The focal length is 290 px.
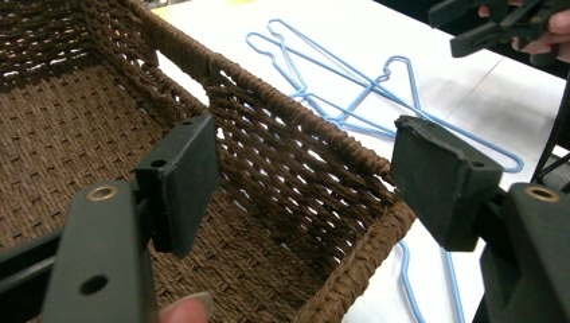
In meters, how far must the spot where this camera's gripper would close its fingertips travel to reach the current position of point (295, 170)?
0.068

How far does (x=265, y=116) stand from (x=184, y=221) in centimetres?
10.3

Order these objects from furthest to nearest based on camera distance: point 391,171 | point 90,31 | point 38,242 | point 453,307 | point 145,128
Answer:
point 90,31, point 145,128, point 453,307, point 391,171, point 38,242

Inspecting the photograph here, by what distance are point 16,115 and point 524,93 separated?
2.091 feet

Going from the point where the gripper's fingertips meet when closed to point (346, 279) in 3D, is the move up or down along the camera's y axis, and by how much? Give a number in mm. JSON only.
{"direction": "down", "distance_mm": 43}

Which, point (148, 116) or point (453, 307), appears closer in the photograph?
point (453, 307)

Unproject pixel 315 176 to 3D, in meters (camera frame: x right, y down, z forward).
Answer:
(0.017, 0.009, 0.166)

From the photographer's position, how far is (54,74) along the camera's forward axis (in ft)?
1.032

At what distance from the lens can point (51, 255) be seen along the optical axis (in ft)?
0.215

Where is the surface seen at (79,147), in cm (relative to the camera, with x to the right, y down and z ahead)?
(-18.3, -1.3, 25.8)

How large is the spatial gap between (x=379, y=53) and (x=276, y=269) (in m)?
0.390

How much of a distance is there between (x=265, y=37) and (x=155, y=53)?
23.8cm

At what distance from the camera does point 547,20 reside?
275mm

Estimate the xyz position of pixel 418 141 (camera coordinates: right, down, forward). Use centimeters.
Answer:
(4.3, -0.6, 9.3)

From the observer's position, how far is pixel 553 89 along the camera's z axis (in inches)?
17.82

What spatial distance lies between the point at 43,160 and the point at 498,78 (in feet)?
1.946

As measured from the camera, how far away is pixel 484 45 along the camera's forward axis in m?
0.295

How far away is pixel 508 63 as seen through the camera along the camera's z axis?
0.493 m

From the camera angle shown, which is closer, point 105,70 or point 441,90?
point 105,70

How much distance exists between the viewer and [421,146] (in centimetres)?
9.2

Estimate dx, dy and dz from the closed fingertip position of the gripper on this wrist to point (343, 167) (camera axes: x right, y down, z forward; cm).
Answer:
(2.5, 0.8, 4.2)

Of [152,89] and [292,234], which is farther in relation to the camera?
[152,89]

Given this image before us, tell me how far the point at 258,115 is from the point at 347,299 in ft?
0.393

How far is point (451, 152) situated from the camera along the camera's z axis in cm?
7.9

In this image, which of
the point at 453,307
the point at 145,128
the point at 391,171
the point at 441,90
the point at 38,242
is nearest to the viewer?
the point at 38,242

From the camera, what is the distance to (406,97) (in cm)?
39.0

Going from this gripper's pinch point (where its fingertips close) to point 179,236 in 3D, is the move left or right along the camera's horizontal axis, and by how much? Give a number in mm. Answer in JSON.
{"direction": "left", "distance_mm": 35}
